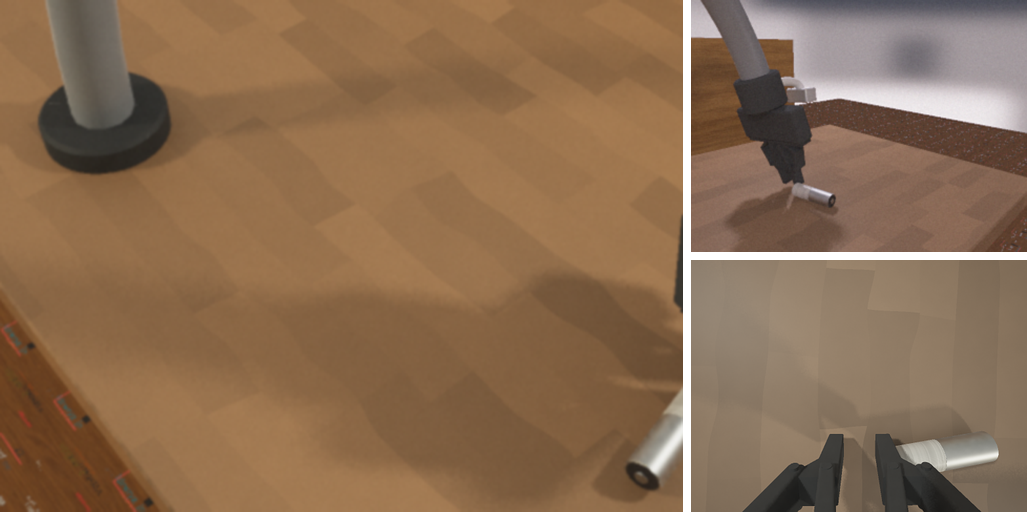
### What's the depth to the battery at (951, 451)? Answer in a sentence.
From the lens, the battery at (951, 451) is about 12.5 cm away.

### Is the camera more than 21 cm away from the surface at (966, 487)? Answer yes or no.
No.

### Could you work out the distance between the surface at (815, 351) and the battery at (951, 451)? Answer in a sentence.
The Euclidean distance from the surface at (815, 351) to the battery at (951, 451) measures 11.2 cm.

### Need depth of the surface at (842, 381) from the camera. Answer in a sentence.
From the lens, the surface at (842, 381) is about 13.6 cm away.

